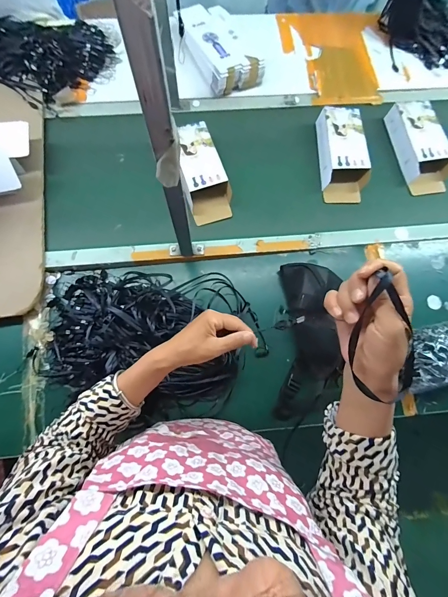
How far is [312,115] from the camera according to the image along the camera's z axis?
2.637 feet

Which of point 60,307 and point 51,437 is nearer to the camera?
point 51,437

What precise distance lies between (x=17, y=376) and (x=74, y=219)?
0.392 m

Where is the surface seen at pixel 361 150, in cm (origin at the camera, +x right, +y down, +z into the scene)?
(34.7, -37.4, 71.7)

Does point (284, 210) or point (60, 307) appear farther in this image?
point (284, 210)

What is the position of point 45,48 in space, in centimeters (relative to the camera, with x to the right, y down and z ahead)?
(-49.9, -70.0, 79.6)

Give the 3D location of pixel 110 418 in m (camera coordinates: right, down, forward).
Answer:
(-0.145, 0.154, 0.363)

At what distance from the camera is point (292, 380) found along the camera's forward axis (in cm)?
61.8

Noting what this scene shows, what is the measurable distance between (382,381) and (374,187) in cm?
63.9

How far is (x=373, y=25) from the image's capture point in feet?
2.970

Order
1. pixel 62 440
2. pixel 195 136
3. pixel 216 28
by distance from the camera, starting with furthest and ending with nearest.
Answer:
pixel 216 28
pixel 195 136
pixel 62 440

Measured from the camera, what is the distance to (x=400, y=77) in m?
0.847

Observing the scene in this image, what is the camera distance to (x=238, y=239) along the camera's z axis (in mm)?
698

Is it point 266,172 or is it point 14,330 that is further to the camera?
point 266,172

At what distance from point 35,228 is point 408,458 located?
5.359 feet

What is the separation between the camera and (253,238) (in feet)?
2.311

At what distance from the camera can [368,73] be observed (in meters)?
0.842

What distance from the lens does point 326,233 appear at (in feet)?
2.332

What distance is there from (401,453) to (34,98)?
73.35 inches

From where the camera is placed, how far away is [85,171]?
0.751 m

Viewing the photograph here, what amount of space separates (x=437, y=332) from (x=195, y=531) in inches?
23.89

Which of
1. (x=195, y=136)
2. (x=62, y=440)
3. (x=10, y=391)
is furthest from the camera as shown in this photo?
(x=195, y=136)

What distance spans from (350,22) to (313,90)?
13.67 inches
